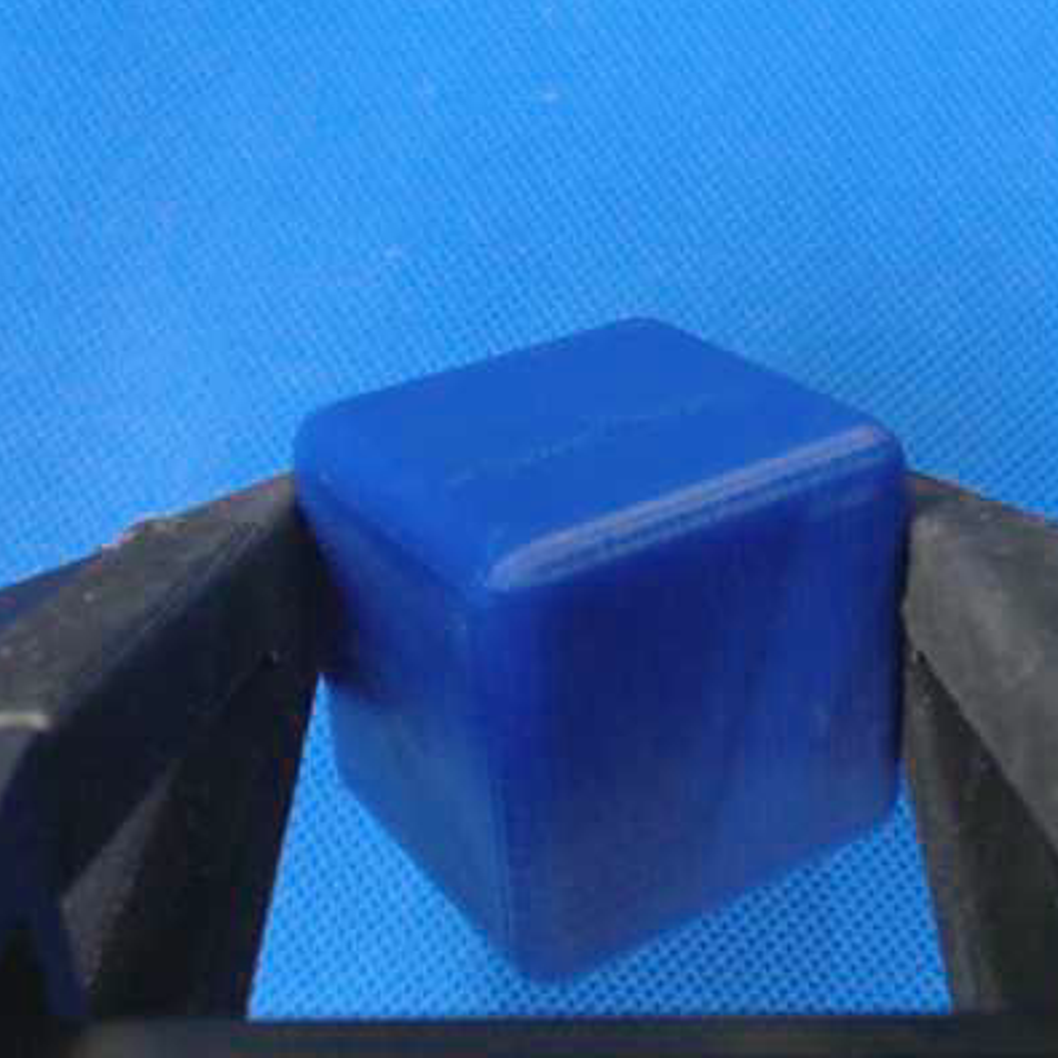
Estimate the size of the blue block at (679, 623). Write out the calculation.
Physical span ≈ 4.9 cm
Edges: (332, 721), (902, 561)
Apparent span = √((902 - 332)² + (721 - 561)²) = 592 px
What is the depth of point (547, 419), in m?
0.137
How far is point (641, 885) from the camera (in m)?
0.130
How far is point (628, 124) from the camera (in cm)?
21.0
